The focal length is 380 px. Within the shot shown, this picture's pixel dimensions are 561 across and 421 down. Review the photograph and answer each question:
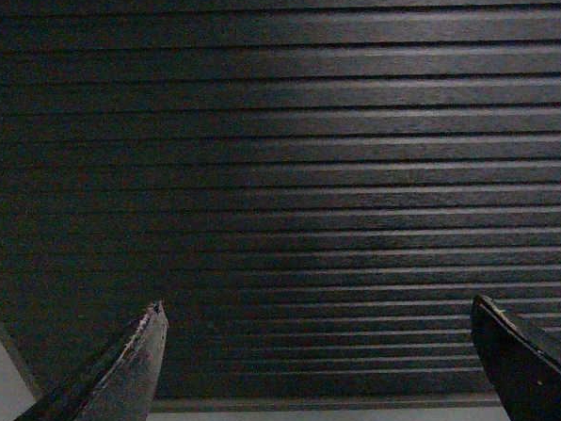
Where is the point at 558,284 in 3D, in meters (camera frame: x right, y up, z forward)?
(0.287, -0.077, 0.384)

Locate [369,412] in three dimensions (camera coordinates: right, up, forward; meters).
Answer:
(0.118, -0.269, 0.489)

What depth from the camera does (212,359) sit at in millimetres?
442

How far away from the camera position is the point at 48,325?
408mm

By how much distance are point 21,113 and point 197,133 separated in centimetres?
14.1

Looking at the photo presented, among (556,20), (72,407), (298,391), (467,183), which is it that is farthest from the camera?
(298,391)

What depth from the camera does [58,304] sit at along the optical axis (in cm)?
39.5

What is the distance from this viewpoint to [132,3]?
0.266 m

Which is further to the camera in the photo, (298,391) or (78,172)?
(298,391)

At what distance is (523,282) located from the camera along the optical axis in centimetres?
38.4

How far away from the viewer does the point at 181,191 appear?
337 mm

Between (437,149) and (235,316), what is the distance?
10.36 inches

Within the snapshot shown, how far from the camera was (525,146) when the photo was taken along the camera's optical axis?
0.315 m

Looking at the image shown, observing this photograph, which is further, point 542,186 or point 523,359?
point 542,186

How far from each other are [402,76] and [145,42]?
0.193m

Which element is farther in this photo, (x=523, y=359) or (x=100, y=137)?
(x=100, y=137)

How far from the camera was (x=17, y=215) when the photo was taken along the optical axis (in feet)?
1.137

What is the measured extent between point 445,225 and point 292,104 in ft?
0.606

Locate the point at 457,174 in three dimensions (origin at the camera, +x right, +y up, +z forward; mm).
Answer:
(153, 31, 325)

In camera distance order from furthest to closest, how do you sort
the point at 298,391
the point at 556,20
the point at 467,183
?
the point at 298,391, the point at 467,183, the point at 556,20

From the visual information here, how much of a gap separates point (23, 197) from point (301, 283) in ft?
0.893

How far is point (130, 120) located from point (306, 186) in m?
0.156

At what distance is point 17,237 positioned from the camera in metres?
0.358
